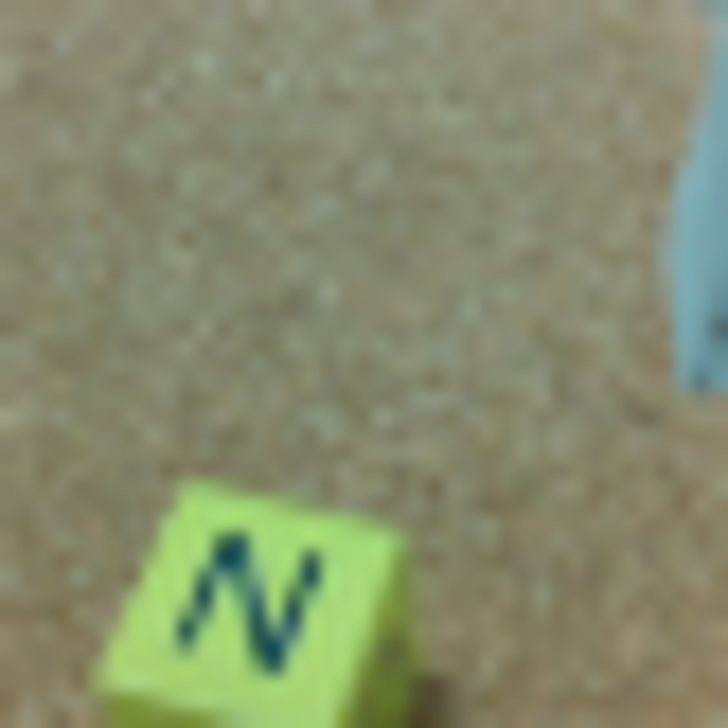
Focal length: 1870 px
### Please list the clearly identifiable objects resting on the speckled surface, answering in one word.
Block

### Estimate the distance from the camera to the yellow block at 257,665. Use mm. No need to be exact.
252 mm

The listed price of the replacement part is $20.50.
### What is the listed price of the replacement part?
The listed price of the replacement part is $20.50.

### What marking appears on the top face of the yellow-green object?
A dark letter N

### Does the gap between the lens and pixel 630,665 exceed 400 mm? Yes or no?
No

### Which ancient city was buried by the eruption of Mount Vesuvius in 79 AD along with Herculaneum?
The ancient city of Pompeii was buried along with Herculaneum.

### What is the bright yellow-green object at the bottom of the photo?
It is a block shaped like a cube.

